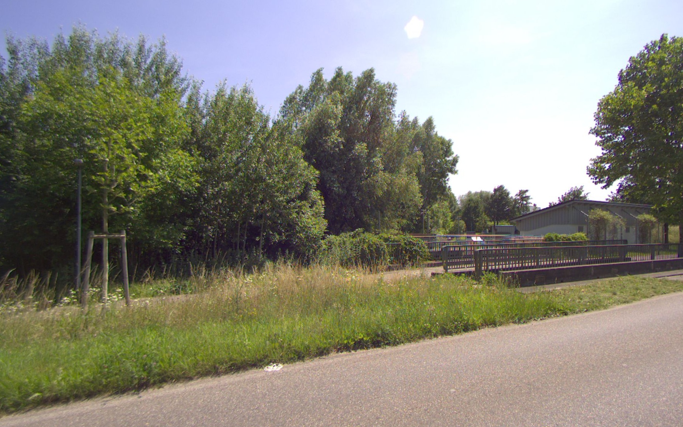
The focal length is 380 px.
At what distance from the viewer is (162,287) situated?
43.2 ft

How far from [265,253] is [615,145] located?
2249 centimetres

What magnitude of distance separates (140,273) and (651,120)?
2885 cm

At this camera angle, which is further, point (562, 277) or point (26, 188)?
point (26, 188)

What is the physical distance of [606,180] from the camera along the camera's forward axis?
87.3ft

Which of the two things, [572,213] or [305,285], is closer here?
[305,285]

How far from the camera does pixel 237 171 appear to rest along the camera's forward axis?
1830 centimetres

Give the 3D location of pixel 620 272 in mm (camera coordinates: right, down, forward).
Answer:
(8545, 1733, 11645)

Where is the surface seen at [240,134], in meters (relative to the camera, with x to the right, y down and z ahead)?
(-4.38, -3.30, 16.52)

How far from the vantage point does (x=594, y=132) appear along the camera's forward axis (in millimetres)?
25241

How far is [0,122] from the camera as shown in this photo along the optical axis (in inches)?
590

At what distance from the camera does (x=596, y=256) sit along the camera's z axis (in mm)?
13809

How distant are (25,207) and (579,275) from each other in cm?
1812

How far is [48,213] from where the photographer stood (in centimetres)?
1296

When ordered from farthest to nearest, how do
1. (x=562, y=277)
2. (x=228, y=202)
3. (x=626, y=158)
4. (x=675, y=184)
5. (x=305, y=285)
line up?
(x=626, y=158) → (x=675, y=184) → (x=228, y=202) → (x=562, y=277) → (x=305, y=285)

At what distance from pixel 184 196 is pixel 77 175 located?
652cm

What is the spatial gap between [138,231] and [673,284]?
55.3 ft

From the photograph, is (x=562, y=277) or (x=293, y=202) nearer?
(x=562, y=277)

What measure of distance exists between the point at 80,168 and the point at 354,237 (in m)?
11.6

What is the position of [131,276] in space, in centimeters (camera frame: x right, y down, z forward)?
(-839, 241, 1505)

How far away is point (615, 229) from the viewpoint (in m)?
35.6

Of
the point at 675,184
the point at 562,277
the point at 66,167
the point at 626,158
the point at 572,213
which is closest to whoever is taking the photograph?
the point at 562,277

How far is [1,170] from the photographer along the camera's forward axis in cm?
1287
